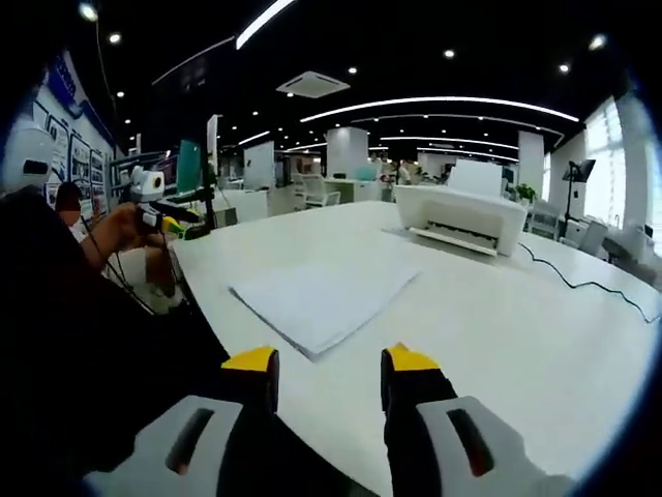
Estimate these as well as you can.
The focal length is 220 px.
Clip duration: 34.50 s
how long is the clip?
34.50 s
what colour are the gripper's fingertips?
Yellow, with black below
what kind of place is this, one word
Office
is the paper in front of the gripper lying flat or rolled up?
It's lying flat.
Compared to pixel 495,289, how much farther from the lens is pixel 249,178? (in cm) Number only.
264
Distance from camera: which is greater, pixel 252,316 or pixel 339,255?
pixel 339,255
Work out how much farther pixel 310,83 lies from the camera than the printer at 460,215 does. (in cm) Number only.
214
